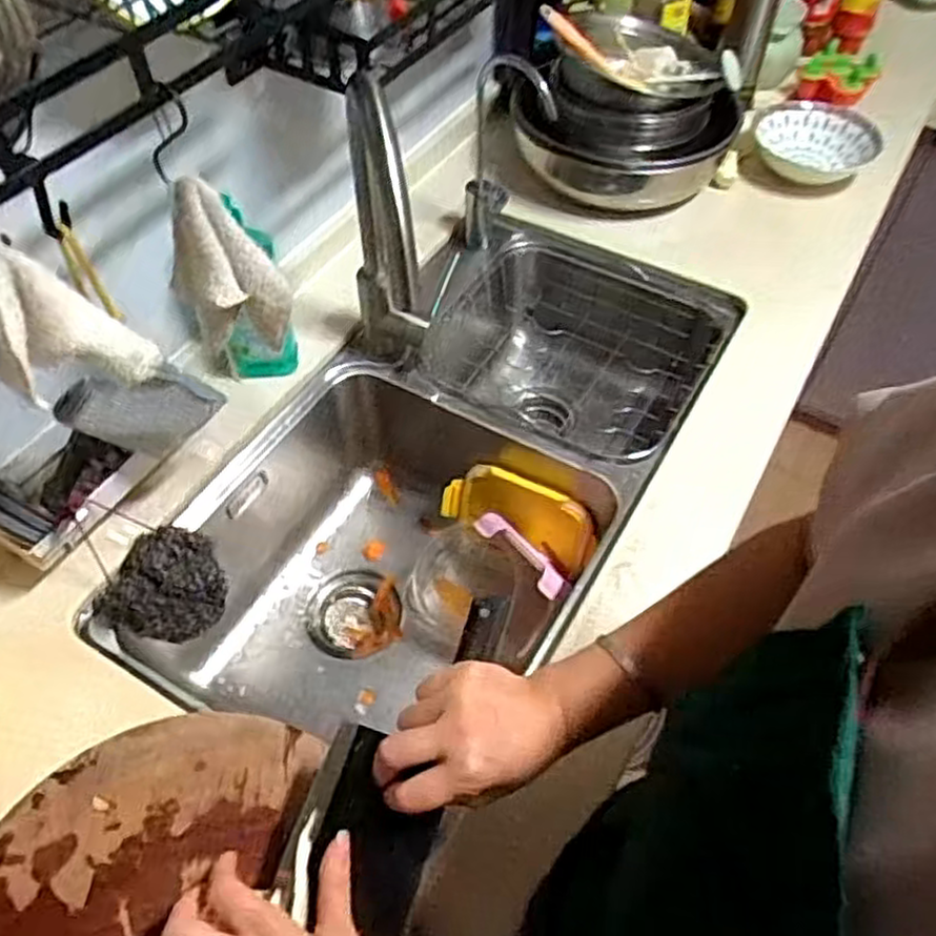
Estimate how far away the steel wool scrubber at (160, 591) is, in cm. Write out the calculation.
Endpoints: (93, 600), (226, 600)
True span ≈ 12.6 cm
Span in pixels = 226 − 93 = 133 px
Focal length ≈ 780 px
Depth = focal length × true span / span in pixels = 780 × 12.6 / 133 = 73.9 cm
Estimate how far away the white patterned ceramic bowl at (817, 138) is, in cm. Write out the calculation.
Endpoints: (753, 140), (883, 140)
True span ≈ 18.4 cm
Span in pixels = 883 − 753 = 130 px
Depth = focal length × true span / span in pixels = 780 × 18.4 / 130 = 110.4 cm
